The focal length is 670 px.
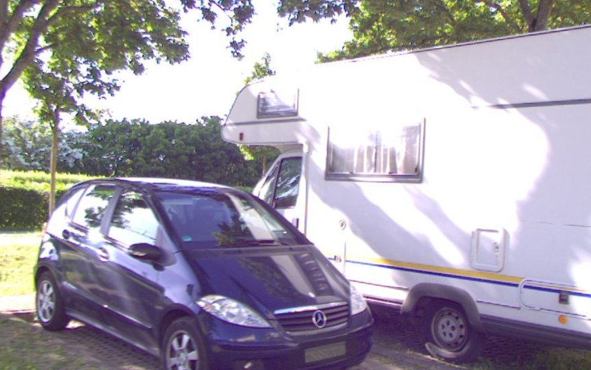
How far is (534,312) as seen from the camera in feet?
18.7

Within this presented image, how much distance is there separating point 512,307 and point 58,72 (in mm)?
15445

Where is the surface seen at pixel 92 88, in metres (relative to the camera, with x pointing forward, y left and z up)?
(19.63, 5.89, 2.68)

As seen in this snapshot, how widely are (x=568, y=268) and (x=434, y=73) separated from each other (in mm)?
2168

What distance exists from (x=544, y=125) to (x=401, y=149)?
1.57 meters

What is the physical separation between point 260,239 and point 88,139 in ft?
144

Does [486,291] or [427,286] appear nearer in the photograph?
[486,291]

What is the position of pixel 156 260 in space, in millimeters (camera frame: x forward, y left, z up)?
(5477, 1137, -593)

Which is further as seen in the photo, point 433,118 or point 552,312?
point 433,118

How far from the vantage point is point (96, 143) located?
50191 millimetres

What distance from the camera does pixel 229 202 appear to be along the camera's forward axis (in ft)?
23.4

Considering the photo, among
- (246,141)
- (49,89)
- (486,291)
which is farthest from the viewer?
(49,89)

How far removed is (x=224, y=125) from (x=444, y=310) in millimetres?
3855

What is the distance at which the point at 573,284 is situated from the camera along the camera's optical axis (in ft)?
18.0

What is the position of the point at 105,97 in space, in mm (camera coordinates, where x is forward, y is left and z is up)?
(19702, 5533, 2421)

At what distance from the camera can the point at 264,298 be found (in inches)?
196

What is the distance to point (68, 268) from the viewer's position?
6630 millimetres

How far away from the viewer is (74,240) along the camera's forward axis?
21.0 ft

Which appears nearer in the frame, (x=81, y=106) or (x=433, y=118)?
(x=433, y=118)

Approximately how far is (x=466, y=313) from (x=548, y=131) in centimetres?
185

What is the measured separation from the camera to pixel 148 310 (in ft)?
17.7

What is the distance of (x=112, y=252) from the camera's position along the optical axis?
603 centimetres

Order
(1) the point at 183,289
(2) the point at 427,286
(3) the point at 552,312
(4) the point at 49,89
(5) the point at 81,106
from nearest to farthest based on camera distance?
(1) the point at 183,289 → (3) the point at 552,312 → (2) the point at 427,286 → (4) the point at 49,89 → (5) the point at 81,106
